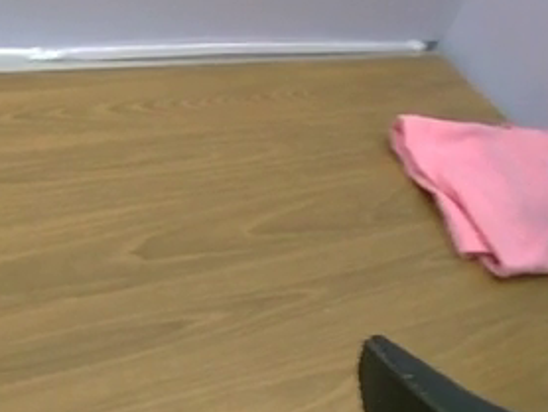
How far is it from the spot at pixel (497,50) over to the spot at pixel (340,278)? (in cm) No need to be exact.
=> ~50 centimeters.
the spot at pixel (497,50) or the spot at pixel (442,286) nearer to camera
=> The spot at pixel (442,286).
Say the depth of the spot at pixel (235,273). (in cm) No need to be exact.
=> ~60 centimeters.
